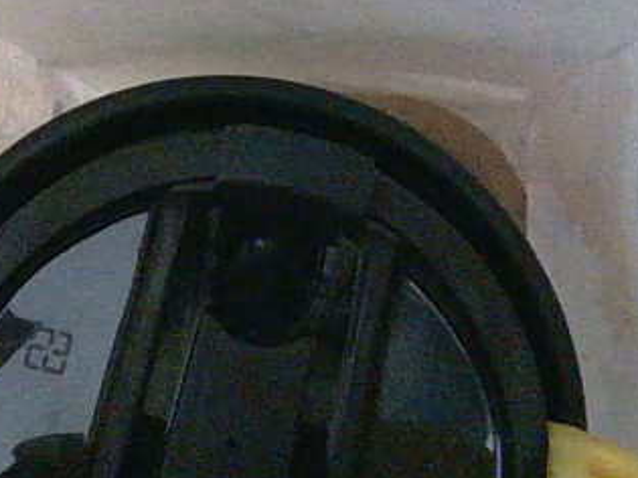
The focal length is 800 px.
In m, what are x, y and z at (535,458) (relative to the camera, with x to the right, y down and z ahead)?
(0.022, 0.022, 0.086)

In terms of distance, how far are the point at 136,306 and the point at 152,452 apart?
0.050 ft

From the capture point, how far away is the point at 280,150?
8.3 cm

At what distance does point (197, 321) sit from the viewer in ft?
0.274

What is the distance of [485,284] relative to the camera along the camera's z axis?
8.9 centimetres

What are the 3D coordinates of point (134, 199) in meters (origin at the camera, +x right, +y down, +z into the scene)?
(-0.020, -0.004, 0.084)

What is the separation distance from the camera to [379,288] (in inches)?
3.35

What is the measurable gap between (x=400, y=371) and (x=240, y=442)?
0.019m

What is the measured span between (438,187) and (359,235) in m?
0.016

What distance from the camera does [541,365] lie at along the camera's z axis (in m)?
0.097

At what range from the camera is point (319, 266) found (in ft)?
0.283

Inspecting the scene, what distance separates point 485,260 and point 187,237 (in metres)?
0.037

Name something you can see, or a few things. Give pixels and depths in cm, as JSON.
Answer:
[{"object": "takeout coffee", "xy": [229, 412], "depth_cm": 8.2}]

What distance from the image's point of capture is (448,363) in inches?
3.49

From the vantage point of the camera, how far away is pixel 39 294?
84mm
